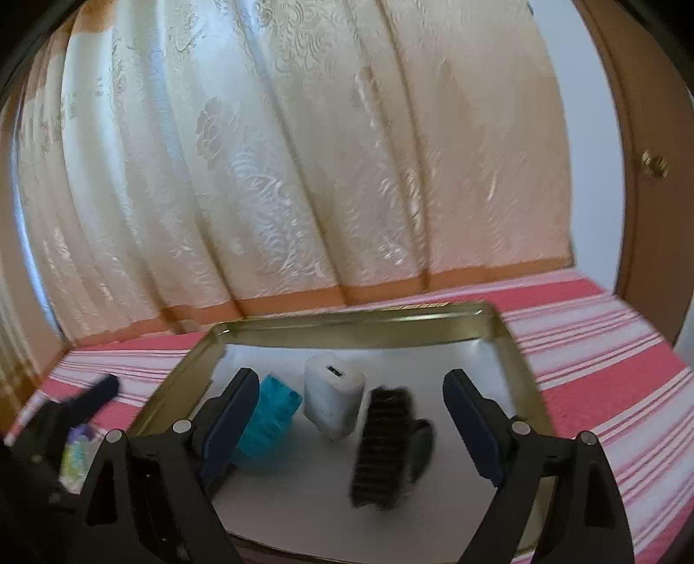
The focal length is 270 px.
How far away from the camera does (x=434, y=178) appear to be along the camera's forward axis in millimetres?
258

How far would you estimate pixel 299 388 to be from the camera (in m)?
0.229

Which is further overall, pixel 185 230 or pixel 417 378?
pixel 185 230

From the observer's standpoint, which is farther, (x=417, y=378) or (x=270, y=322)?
(x=270, y=322)

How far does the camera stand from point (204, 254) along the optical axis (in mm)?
325

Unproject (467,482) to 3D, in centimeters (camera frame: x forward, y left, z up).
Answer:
(12.1, -7.1, -11.0)

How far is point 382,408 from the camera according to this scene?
141 mm

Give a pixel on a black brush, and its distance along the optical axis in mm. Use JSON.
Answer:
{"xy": [382, 447], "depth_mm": 122}

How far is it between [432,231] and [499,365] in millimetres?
174

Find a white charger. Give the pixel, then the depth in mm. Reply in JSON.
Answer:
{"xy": [334, 401], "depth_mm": 140}

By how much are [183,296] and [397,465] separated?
1.297ft

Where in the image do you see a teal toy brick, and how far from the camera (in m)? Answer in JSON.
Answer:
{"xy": [271, 417], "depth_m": 0.153}

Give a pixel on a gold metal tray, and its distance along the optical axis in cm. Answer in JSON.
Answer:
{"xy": [512, 343], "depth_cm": 16.5}

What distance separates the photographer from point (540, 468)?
4.8 cm

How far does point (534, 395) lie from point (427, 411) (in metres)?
0.082

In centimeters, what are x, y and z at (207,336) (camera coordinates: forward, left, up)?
(25.5, 15.3, -4.1)

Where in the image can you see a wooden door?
[651,165]

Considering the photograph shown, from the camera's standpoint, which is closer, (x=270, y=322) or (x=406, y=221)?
(x=270, y=322)

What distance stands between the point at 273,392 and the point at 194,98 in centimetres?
34.1

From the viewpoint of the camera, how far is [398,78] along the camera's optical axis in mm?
209

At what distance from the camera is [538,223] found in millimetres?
289

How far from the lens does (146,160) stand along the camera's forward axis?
23.7 centimetres
